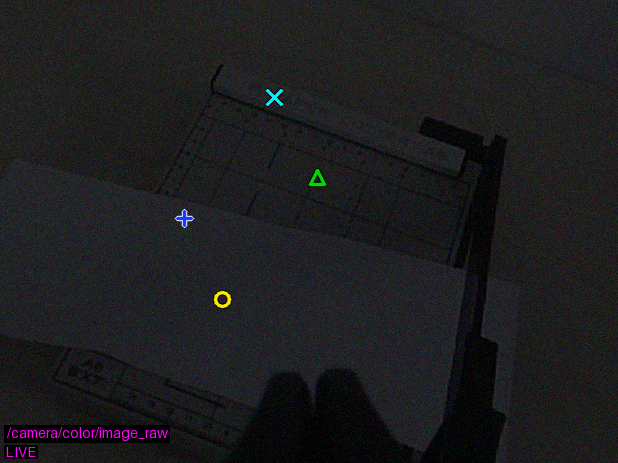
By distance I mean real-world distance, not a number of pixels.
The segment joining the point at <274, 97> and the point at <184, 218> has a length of 0.101 m.
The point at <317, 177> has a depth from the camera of 0.479 m.
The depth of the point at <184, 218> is 0.453 m.
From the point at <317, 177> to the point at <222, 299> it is 0.098 m.
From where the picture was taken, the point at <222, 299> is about 0.433 m away.
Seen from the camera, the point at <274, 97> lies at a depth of 0.496 m.
